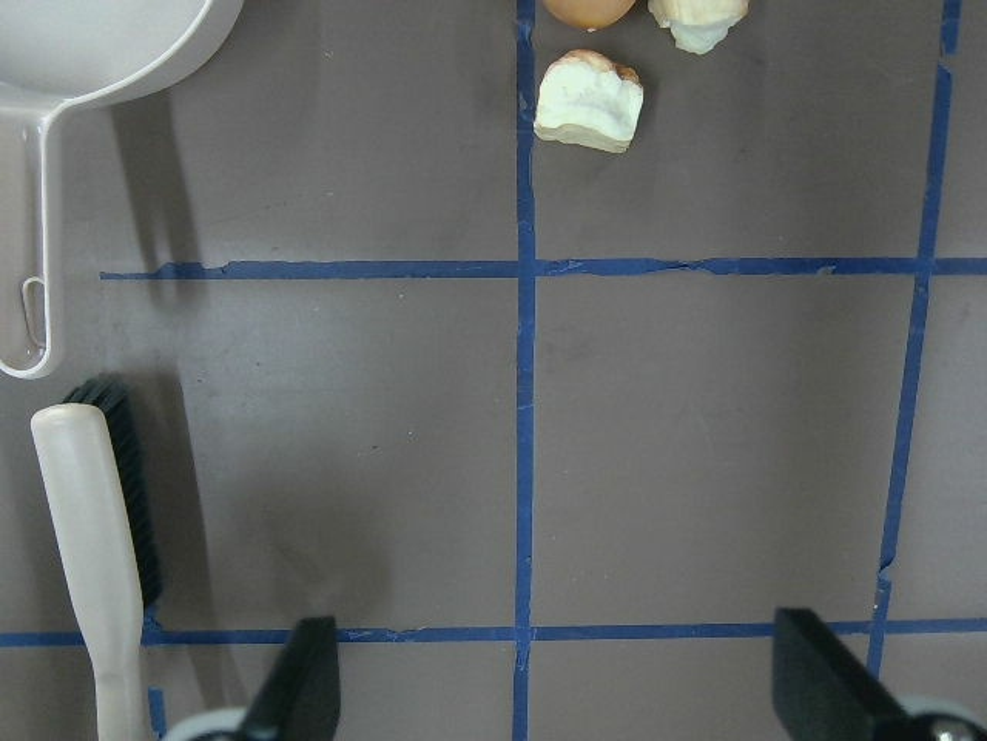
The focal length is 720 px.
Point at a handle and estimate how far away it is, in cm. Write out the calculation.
Position in the image: (33, 340)
Edges: (31, 96), (31, 377)
Apparent size = 377 - 96 = 281 px
Actual size ≈ 14.0 cm
Distance = focal length × actual size / apparent size = 720 × 14.0 / 281 = 35.9 cm
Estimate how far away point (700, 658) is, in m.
0.479
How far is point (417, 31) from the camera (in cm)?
39.4
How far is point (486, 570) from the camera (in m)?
0.463
